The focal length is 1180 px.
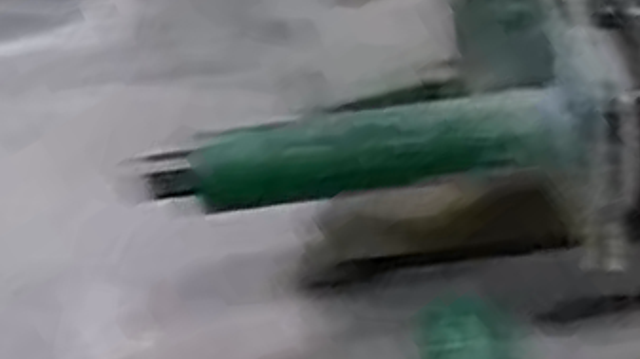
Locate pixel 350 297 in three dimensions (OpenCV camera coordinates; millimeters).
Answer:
(48, 185, 1857)

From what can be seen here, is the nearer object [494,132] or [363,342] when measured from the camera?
[494,132]

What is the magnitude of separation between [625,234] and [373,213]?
65.6 centimetres

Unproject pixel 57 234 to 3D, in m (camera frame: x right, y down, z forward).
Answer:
(-0.403, 0.086, 1.894)

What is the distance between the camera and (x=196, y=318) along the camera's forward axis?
187.6 cm

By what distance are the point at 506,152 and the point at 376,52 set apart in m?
0.695

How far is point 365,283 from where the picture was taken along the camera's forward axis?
184.9 centimetres

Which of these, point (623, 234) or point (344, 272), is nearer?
point (623, 234)

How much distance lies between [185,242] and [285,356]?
23.9 cm

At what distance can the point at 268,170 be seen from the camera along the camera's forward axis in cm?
122.0

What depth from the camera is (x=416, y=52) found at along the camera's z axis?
1763 mm

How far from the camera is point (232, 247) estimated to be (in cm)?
183.7

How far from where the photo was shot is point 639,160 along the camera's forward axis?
3.657 feet

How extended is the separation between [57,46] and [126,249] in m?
0.577

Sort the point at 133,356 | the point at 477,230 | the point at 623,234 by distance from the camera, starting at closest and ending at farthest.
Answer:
the point at 623,234, the point at 477,230, the point at 133,356

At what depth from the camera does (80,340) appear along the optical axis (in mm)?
1904

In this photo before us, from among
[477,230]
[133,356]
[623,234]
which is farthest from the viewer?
[133,356]

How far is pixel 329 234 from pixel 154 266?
0.281 metres

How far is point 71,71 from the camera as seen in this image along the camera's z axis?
2271 millimetres

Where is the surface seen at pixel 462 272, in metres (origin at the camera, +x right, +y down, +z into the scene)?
(0.220, 0.144, 1.814)

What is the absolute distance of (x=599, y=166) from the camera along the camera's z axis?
1.101 m

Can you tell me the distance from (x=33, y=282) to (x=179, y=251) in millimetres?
245

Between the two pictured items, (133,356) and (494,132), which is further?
(133,356)
